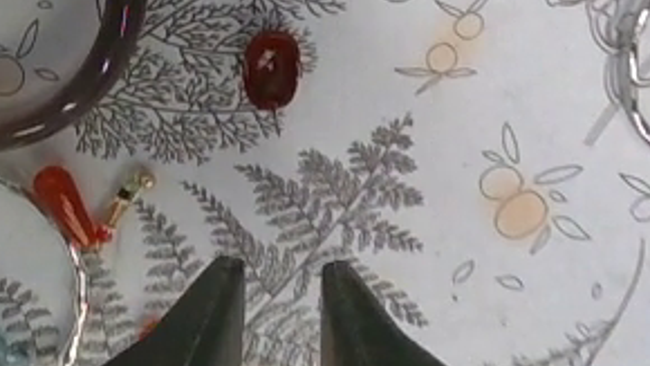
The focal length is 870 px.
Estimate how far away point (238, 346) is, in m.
0.139
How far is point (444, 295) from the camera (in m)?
0.213
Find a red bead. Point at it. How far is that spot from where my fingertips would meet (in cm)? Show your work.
Where the fingertips would meet: pixel (270, 282), depth ~ 14.9 cm
Red bead: pixel (274, 55), depth ~ 18.4 cm
Forward = object depth - fingertip depth = 18.4 - 14.9 = 3.5 cm
Right of the fingertips ~ 0.0 cm
Down from the fingertips ~ -4.4 cm
Distance = sqrt(forward**2 + right**2 + down**2) = sqrt(3.5**2 + 0.0**2 + (-4.4)**2) = 5.6 cm
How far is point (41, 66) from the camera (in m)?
0.188
